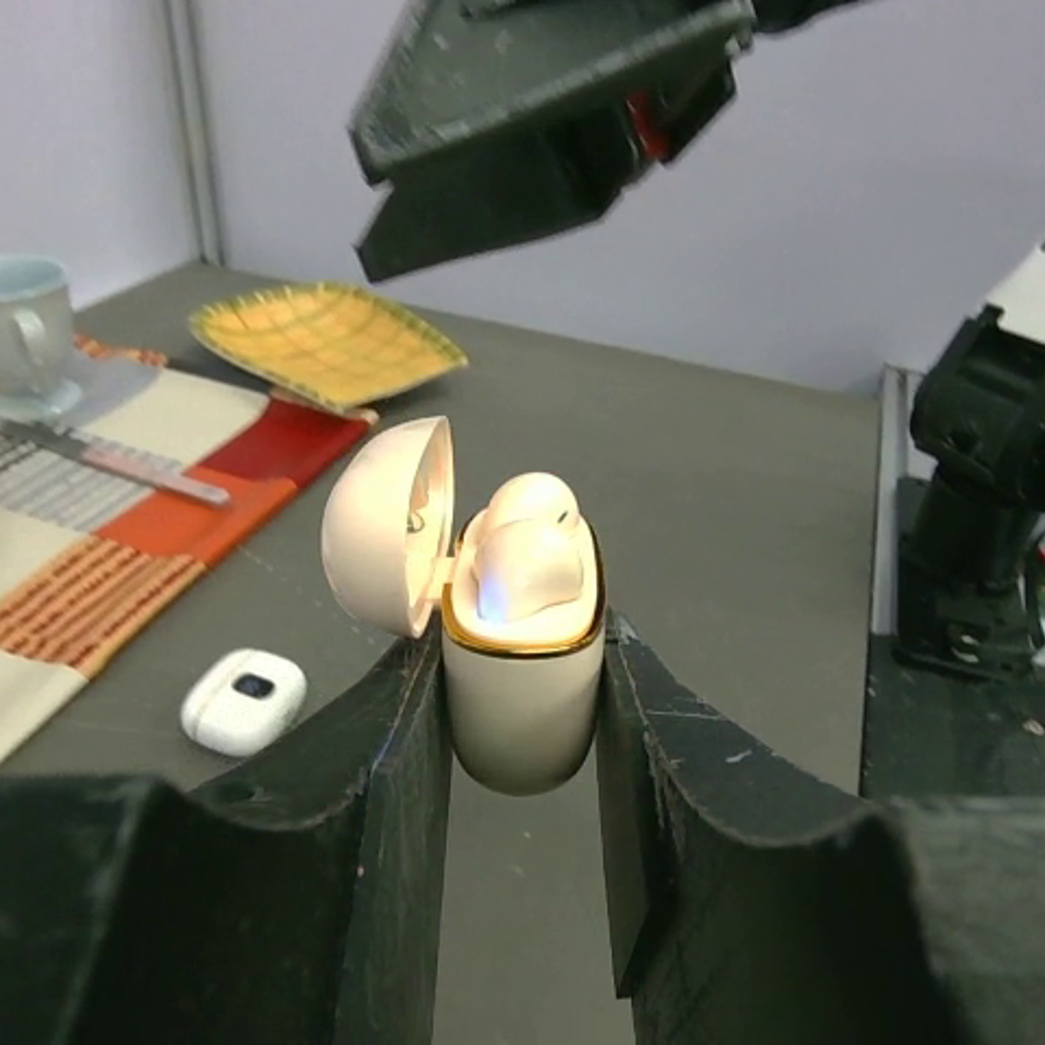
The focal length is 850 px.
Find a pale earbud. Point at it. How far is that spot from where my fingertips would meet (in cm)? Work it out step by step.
Where the fingertips would meet: at (523, 633), depth ≈ 14.9 cm
Pale earbud: at (530, 567), depth ≈ 10.9 cm
Forward = object depth − fingertip depth = 10.9 − 14.9 = -4.0 cm
Right of the fingertips ≈ 0.1 cm
Down from the fingertips ≈ -1.4 cm
Straight-line distance = √(forward² + right² + down²) = √((-4.0)² + 0.1² + (-1.4)²) = 4.2 cm
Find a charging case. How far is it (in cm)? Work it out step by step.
Pixel: (523, 675)
Opposite edges: (370, 440), (591, 734)
Apparent size = √((591 − 370)² + (734 − 440)²) = 368 px
Real size ≈ 5.1 cm
Depth = focal length × real size / apparent size = 850 × 5.1 / 368 = 11.8 cm
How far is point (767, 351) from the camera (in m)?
0.791
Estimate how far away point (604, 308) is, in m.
0.823
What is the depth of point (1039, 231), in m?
0.667
